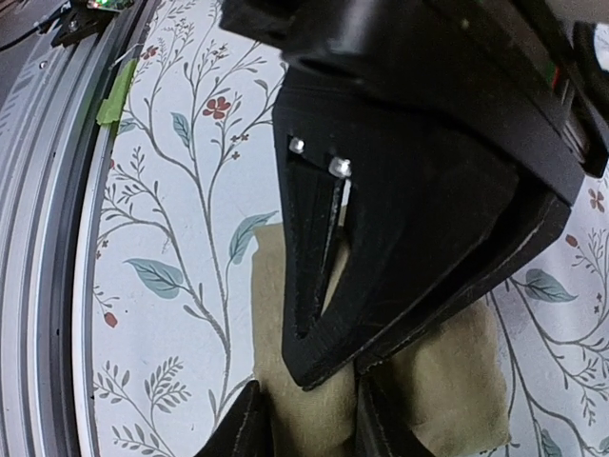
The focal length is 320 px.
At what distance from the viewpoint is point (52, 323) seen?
0.466 ft

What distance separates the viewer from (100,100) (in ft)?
0.665

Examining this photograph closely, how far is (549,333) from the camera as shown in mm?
109

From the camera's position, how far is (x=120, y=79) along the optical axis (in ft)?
0.676

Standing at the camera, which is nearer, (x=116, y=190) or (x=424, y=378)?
(x=424, y=378)

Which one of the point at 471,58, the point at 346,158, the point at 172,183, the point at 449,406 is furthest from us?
the point at 172,183

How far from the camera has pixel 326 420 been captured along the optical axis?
0.279 ft

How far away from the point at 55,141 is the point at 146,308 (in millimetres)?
148

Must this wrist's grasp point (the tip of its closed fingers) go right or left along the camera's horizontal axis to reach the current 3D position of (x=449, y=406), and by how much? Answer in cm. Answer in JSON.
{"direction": "right", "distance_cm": 4.5}

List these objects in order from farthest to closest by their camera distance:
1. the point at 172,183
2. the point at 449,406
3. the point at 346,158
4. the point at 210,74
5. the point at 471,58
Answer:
the point at 210,74
the point at 172,183
the point at 449,406
the point at 346,158
the point at 471,58

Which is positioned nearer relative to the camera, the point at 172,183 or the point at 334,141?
the point at 334,141

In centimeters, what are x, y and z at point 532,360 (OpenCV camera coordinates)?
(9.6, 5.7, 10.6)

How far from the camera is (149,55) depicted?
0.192m

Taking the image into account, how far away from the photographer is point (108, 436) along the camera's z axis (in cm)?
10.8

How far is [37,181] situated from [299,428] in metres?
0.212

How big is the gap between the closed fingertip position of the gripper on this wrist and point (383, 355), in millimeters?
29

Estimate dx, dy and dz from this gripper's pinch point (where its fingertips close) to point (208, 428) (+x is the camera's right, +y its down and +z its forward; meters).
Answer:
(-0.040, 0.029, 0.016)

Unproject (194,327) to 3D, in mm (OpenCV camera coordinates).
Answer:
(-46, 42, 124)

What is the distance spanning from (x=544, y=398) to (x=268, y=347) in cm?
11.9

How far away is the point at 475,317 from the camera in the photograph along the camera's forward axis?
0.093 m

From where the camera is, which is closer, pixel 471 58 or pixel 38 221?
pixel 471 58

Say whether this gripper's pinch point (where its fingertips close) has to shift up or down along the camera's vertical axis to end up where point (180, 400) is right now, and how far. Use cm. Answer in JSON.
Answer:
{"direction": "down", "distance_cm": 1.9}

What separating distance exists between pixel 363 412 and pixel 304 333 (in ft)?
0.092

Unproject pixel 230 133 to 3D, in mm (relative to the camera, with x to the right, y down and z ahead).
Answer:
(-38, -47, 156)

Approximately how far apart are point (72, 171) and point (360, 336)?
206 mm

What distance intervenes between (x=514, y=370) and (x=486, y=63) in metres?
0.125

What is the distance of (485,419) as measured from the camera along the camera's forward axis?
0.284 ft
